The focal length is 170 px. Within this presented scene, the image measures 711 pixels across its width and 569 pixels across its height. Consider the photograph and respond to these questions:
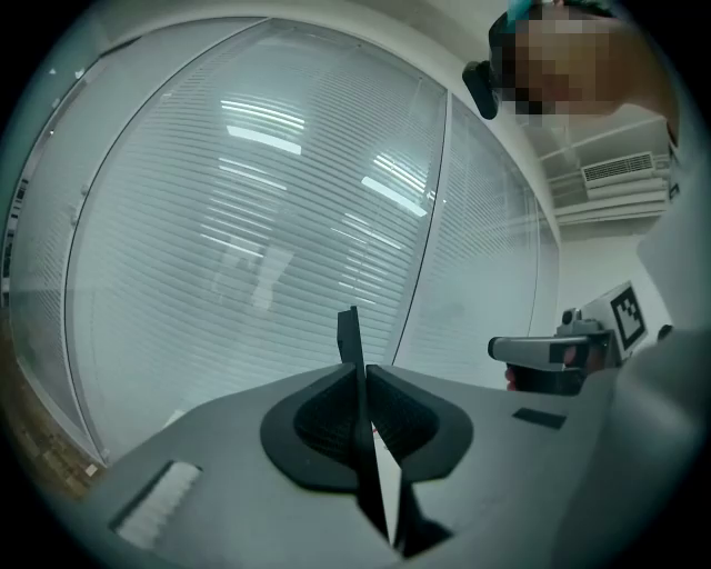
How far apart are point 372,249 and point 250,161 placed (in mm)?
399

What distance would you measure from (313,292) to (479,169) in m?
0.945

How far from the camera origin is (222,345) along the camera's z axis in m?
0.325

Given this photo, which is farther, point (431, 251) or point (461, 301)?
point (461, 301)

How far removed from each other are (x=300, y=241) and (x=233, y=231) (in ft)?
0.530

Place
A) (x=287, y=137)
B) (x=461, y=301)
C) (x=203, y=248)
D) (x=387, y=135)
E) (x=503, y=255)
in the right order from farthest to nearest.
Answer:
1. (x=503, y=255)
2. (x=461, y=301)
3. (x=387, y=135)
4. (x=287, y=137)
5. (x=203, y=248)

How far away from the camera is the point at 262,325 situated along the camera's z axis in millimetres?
359

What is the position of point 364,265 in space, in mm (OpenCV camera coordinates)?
(22, -48, 441)

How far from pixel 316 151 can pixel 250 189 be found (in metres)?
0.203

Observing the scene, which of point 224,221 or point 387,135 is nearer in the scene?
point 224,221

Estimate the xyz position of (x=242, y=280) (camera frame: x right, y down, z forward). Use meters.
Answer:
(-0.261, -0.006, 0.342)

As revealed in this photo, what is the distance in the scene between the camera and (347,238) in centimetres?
42.3

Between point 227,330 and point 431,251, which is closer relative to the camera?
point 227,330

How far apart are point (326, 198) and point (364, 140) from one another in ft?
0.815

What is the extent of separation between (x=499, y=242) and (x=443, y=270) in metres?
0.449

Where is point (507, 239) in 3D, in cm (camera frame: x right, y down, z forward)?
(79.0, -23.0, 69.2)

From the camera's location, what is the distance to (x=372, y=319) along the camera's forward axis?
0.453m

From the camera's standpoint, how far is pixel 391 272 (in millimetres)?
468

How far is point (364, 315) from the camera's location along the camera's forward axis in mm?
445

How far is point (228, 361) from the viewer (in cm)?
32.8

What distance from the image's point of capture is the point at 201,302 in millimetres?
308

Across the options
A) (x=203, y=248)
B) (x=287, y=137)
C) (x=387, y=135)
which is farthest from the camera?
(x=387, y=135)

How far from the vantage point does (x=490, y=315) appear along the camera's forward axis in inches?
25.04
